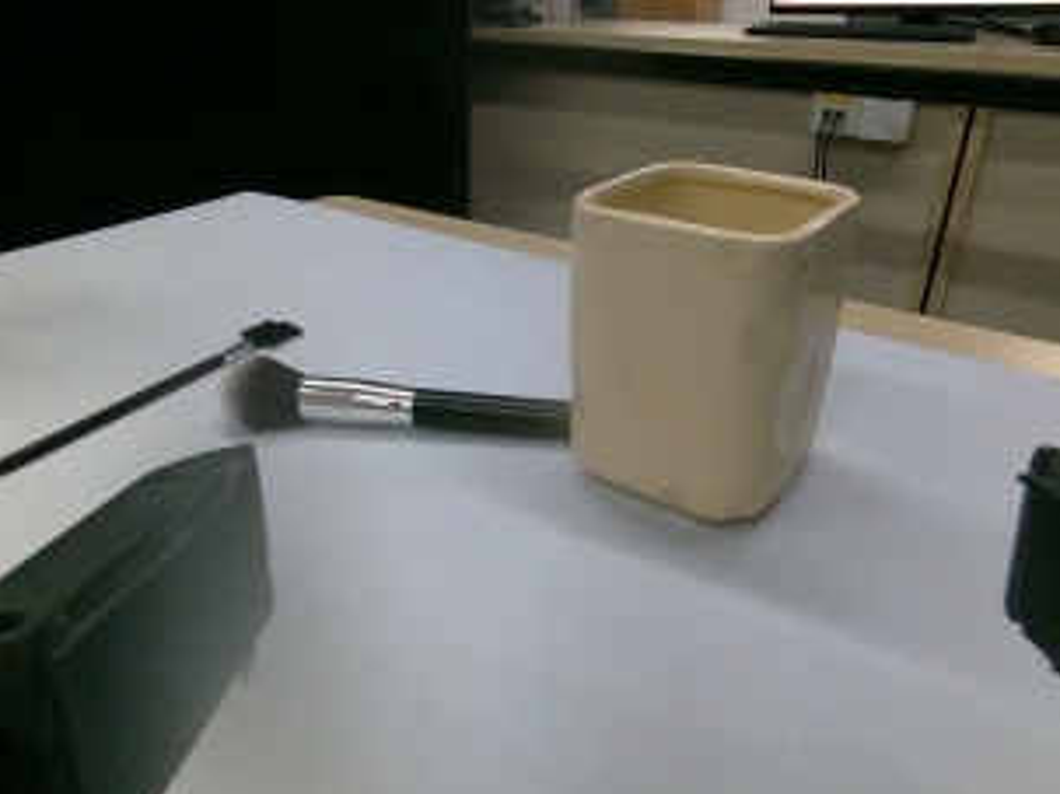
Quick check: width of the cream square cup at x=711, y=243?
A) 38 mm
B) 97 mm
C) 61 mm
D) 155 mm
B
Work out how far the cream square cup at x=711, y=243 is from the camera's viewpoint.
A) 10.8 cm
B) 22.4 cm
B
